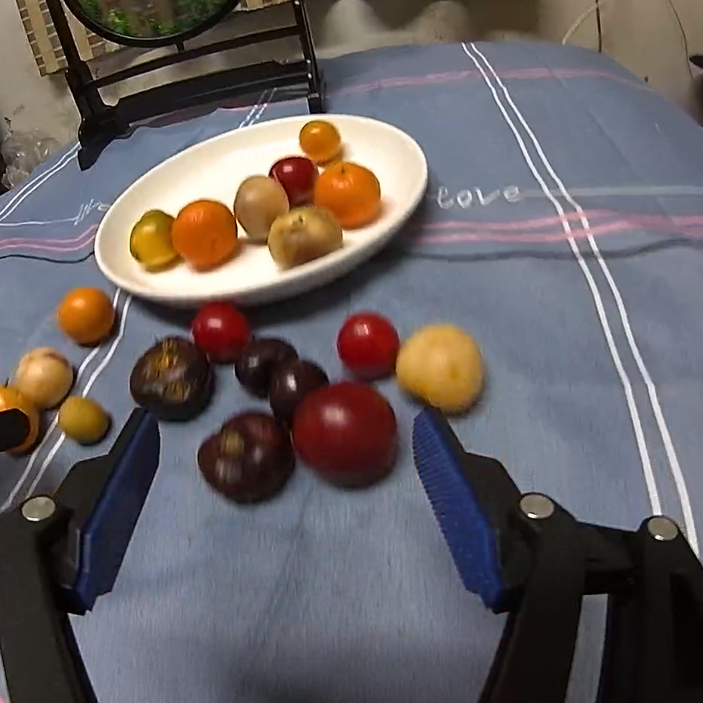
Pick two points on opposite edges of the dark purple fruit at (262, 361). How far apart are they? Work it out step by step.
Actual span ~ 2.9 cm
Edges: (243, 386), (280, 340)
Span in the image = sqrt((280 - 243)**2 + (386 - 340)**2) = 59 px
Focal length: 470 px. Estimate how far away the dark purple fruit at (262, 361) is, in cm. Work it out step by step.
Depth = focal length * actual span / span in the image = 470 * 2.9 / 59 = 23.1 cm
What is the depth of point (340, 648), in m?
0.13
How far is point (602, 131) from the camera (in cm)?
33.7
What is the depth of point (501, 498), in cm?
7.7
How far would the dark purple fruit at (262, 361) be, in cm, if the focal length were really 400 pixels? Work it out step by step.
Depth = focal length * actual span / span in the image = 400 * 2.9 / 59 = 19.7 cm
